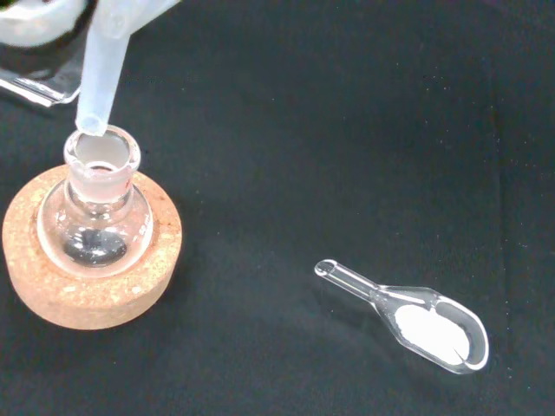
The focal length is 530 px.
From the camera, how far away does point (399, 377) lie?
289 millimetres

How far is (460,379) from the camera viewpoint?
301 mm

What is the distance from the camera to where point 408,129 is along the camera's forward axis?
1.330 feet

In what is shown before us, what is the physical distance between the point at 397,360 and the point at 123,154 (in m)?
0.186

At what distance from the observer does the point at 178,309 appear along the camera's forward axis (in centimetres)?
27.0

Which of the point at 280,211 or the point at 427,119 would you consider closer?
the point at 280,211

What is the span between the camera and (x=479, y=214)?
0.379 metres

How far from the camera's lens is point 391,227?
0.346 meters

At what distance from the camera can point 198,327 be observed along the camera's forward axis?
269 mm

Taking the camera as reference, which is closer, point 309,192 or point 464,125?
point 309,192

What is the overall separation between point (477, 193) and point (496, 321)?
10.0cm

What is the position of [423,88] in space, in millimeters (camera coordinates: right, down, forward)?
(119, -99, 439)

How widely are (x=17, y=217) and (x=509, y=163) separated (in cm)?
35.2

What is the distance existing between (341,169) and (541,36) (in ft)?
1.100

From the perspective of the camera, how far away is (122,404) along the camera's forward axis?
239 mm

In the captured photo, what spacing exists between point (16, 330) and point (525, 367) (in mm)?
279

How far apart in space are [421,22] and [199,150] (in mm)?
281

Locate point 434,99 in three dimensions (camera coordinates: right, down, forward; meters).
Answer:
(0.127, -0.090, 0.436)

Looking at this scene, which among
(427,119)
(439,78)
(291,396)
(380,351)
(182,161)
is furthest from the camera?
(439,78)

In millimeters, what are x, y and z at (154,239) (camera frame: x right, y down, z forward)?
(-60, 15, 253)

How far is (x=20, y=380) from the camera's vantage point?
0.758ft

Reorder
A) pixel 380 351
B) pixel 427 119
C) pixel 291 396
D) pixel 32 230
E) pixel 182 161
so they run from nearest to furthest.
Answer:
pixel 32 230 → pixel 291 396 → pixel 380 351 → pixel 182 161 → pixel 427 119

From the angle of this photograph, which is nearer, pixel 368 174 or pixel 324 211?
pixel 324 211
